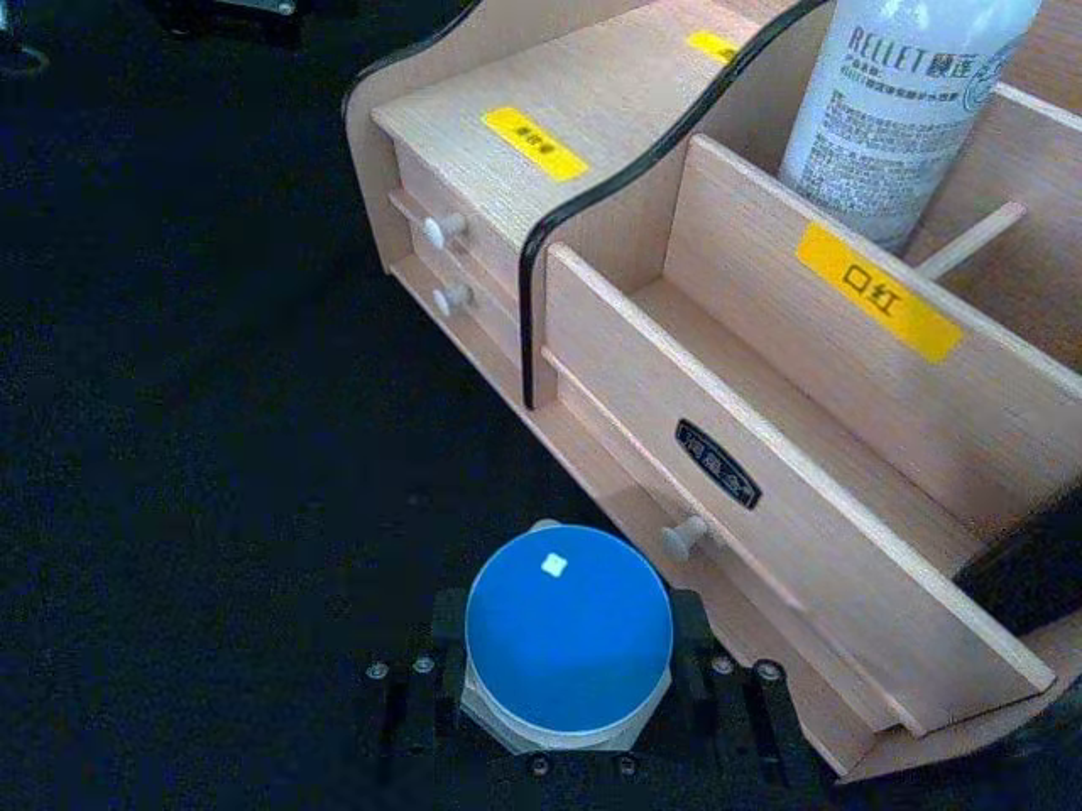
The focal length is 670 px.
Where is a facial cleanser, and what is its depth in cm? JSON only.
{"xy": [903, 102], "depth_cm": 16.2}
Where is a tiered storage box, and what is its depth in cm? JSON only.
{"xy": [761, 433], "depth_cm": 16.2}
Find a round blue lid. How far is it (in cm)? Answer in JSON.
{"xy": [565, 620], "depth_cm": 17.1}
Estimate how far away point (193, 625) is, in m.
0.224
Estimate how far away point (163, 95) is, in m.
0.404
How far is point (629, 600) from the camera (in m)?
0.176
